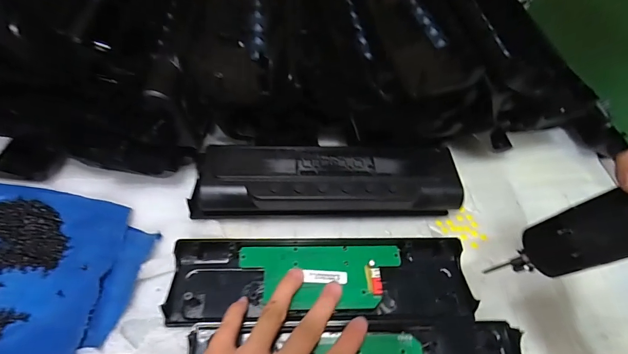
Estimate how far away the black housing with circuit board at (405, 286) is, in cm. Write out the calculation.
Endpoints: (161, 308), (478, 300)
Physical size ≈ 27.0 cm
Size in pixels = sqrt((478 - 161)^2 + (308 - 300)^2) = 317 px
Focal length ≈ 350 px
Distance from the camera = focal length * physical size / size in pixels = 350 * 27.0 / 317 = 29.8 cm
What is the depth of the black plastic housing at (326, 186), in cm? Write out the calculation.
Endpoints: (195, 184), (462, 184)
Physical size ≈ 25.9 cm
Size in pixels = 462 - 195 = 267 px
Distance from the camera = focal length * physical size / size in pixels = 350 * 25.9 / 267 = 34.0 cm
